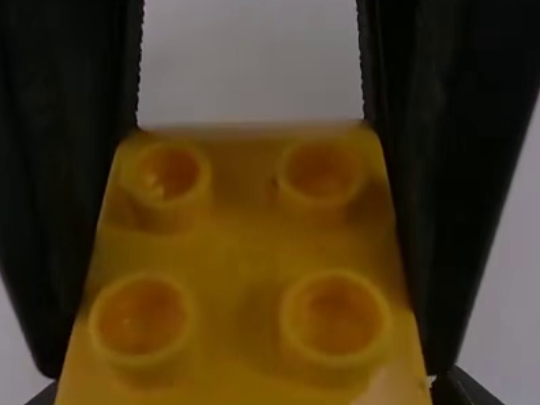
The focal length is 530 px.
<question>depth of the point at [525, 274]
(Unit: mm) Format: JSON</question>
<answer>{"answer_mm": 119}</answer>
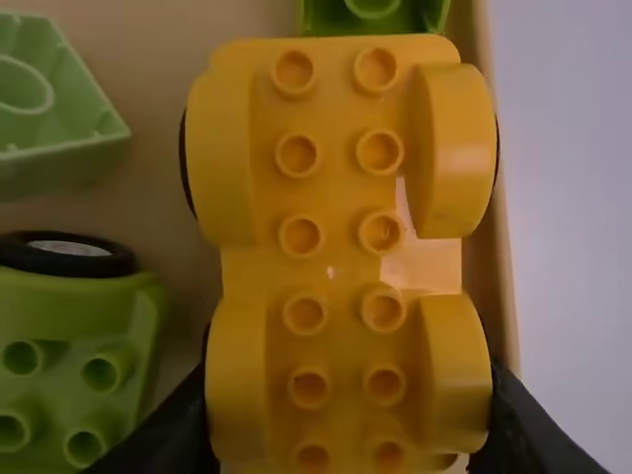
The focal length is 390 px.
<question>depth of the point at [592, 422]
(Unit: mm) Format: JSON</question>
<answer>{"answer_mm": 109}</answer>
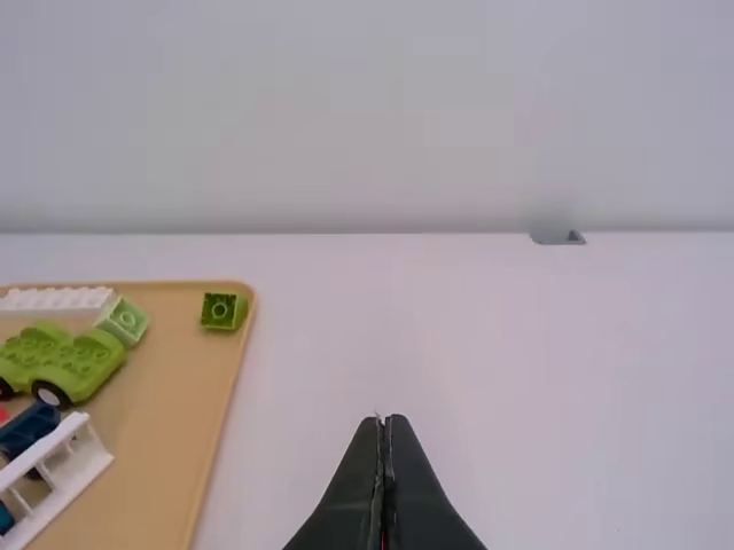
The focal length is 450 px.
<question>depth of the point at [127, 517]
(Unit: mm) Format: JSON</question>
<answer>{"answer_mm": 260}</answer>
